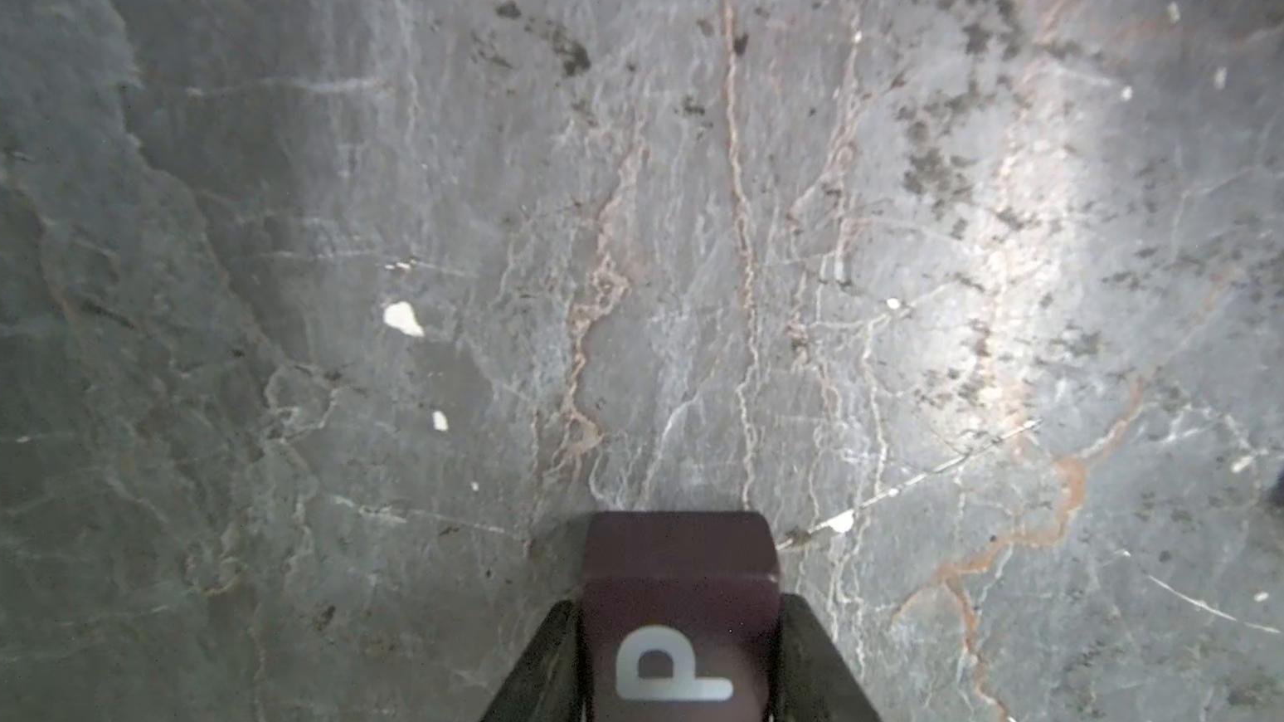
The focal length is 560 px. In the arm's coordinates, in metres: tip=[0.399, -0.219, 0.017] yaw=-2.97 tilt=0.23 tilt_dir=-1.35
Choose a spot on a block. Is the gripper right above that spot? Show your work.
Block: at (681, 570)
Spot straight below the gripper: (677, 636)
Offset right in the image ≈ 0.000 m
Offset up in the image ≈ 0.019 m
Image right, in the arm's axes = (cos(yaw), sin(yaw)) = (cos(-2.97), sin(-2.97)) = (-0.985, -0.171)
Image up, in the arm's axes = (-sin(yaw), cos(yaw)) = (0.171, -0.985)
Move = offset right × image right + offset up × image up = 0.000 × (-0.985, -0.171) + 0.019 × (0.171, -0.985) = (0.003, -0.019) m
Goal = tip + move = (0.399, -0.219) + (0.003, -0.019) = (0.402, -0.238) m
Distance to move = √(0.003² + (-0.019)²) = 0.019 m
Lined up (within 0.02 m)? 0.019 < 0.02, so yes
